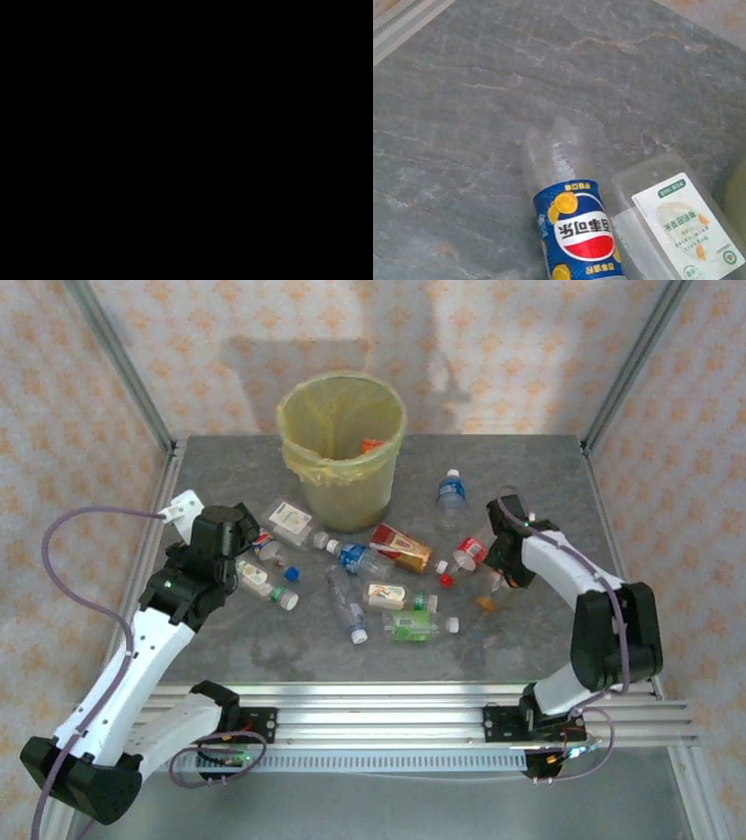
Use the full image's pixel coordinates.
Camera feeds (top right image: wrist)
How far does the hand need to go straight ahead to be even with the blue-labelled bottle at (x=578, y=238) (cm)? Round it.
About 18 centimeters.
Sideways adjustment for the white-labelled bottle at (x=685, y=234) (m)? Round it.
Around 0.10 meters right.
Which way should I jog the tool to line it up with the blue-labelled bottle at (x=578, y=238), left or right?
Confirmed: right.
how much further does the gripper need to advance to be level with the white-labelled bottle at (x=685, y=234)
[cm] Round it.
21 centimeters forward.
